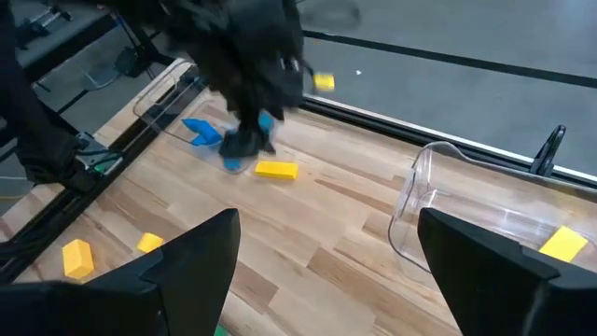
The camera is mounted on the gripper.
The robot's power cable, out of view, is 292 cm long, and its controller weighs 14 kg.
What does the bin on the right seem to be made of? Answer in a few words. Clear plastic
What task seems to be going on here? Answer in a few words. Sorting small objects into bins
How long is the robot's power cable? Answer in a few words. 292 cm
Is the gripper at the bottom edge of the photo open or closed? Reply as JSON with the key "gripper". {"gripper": "open"}
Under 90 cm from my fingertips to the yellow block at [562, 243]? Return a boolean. True
